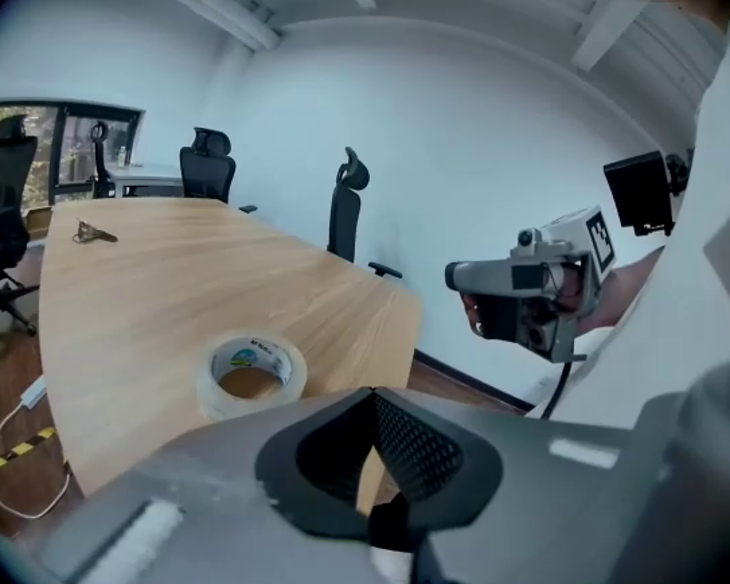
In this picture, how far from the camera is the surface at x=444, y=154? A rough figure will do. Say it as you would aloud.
One hundred seventeen centimetres.
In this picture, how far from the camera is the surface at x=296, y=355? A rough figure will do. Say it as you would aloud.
Twenty-one centimetres.
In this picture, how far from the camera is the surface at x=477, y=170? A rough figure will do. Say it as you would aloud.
One hundred fourteen centimetres.
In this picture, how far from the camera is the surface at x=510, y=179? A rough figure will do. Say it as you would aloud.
One hundred nine centimetres.
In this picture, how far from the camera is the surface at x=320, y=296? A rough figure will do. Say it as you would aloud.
Forty-five centimetres.
